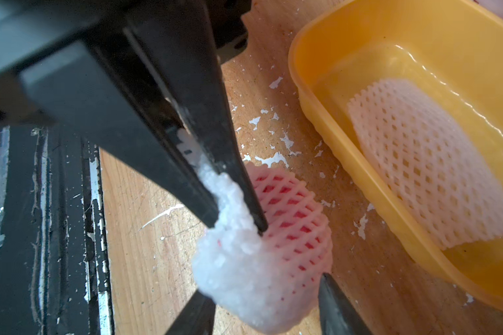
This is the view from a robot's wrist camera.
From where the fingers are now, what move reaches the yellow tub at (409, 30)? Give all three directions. right 15.0 cm / up 9.9 cm / forward 20.9 cm
